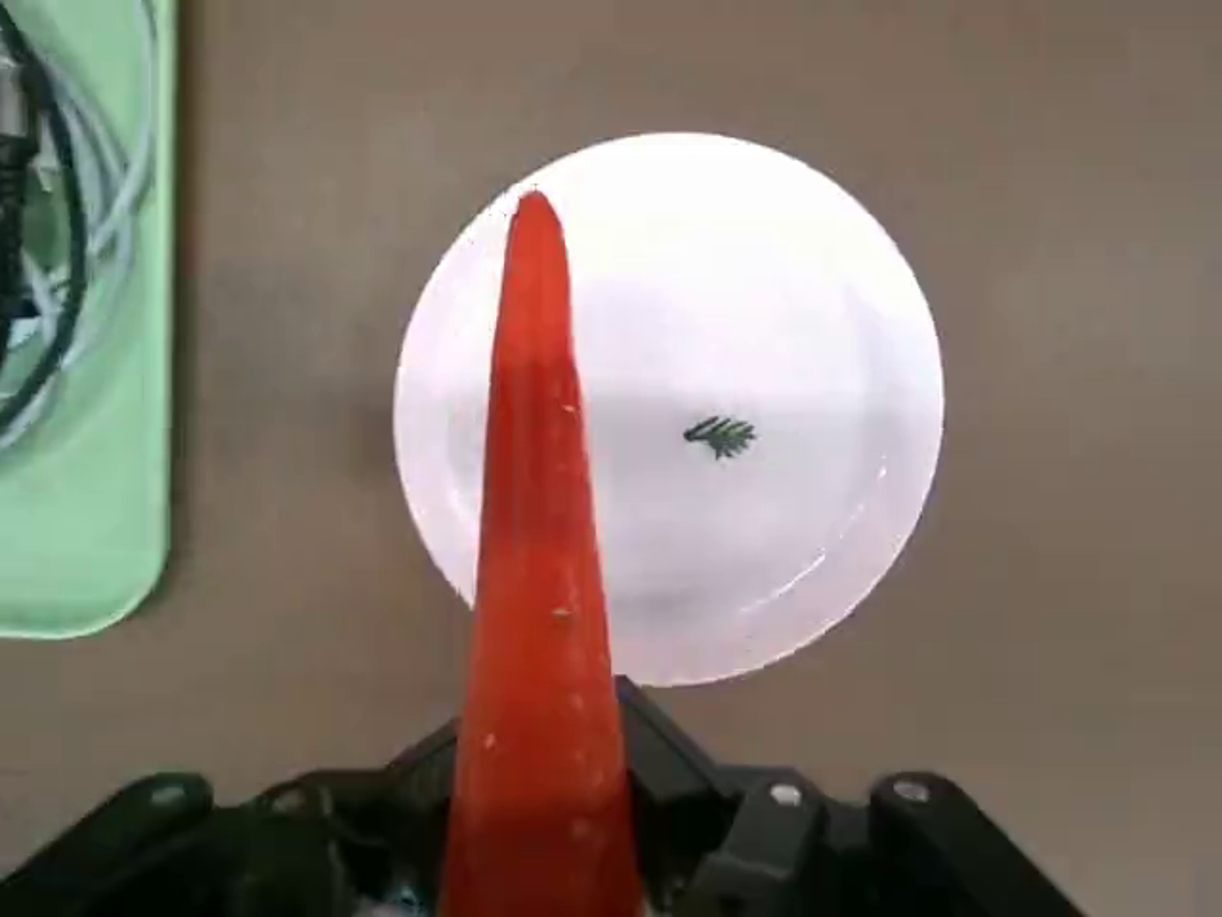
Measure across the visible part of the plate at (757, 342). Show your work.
Physical size: about 18.7 cm
Opposite edges: (426, 285), (919, 515)
Size in the image = sqrt((919 - 426)^2 + (515 - 285)^2) = 544 px
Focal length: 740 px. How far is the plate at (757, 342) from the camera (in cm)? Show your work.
Depth = focal length * physical size / size in the image = 740 * 18.7 / 544 = 25.4 cm
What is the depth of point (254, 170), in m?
0.23
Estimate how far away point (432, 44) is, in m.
0.23
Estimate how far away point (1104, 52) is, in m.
0.26
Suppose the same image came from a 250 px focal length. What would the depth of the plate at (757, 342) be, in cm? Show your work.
Depth = focal length * physical size / size in the image = 250 * 18.7 / 544 = 8.6 cm
